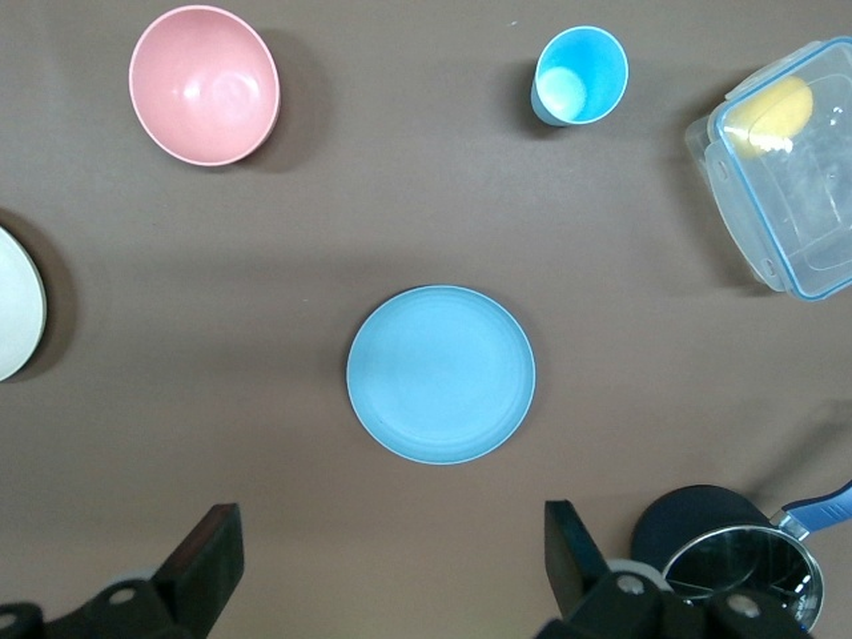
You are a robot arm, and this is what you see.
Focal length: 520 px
Input: Judging by the image, how wide do you think the blue plate @ (x=442, y=365) is?
Output: 20.2 cm
Input: Please report the distance between the lens and the pink plate @ (x=205, y=92).
Output: 50.2 cm
Input: From where this photo was taken, how far away is the blue plate @ (x=442, y=365)?
Output: 56.8 cm
Input: How far is it from the blue plate @ (x=442, y=365) over to the pink plate @ (x=205, y=92)?
Output: 36.6 cm
